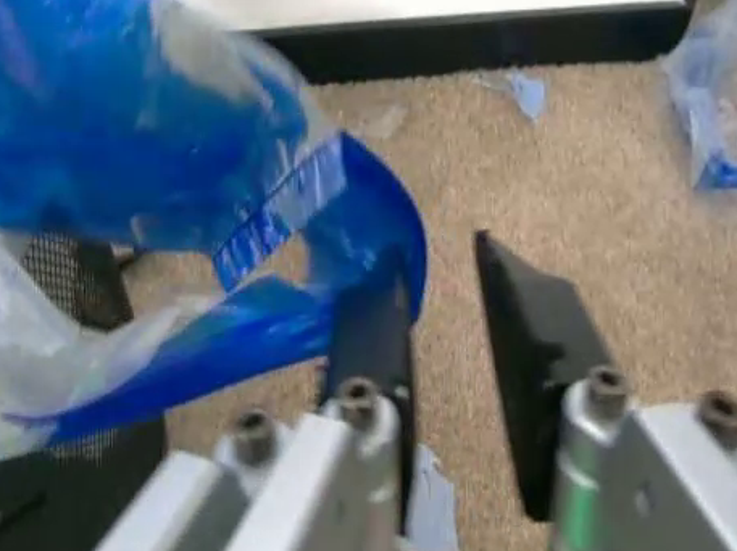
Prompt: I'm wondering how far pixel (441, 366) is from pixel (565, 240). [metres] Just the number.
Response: 0.148

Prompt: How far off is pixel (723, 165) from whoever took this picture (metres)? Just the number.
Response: 0.442

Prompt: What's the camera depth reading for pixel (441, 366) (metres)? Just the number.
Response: 0.387

